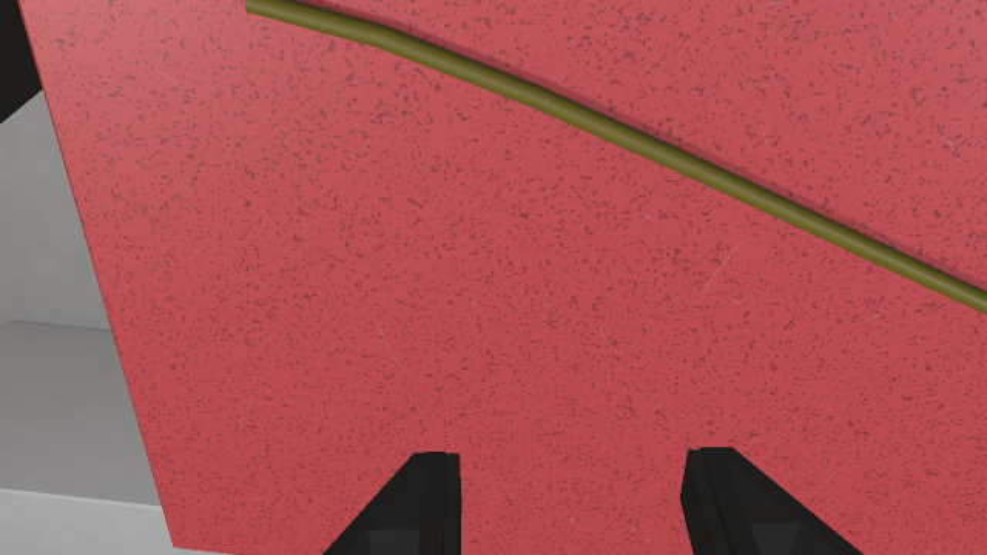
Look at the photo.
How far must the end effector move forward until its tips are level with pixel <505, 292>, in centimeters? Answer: 15.3
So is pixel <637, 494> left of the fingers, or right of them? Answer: right
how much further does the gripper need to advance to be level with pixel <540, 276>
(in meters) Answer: 0.152
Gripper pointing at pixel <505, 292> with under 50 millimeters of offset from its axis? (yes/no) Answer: no
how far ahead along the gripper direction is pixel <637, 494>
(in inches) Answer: 5.9
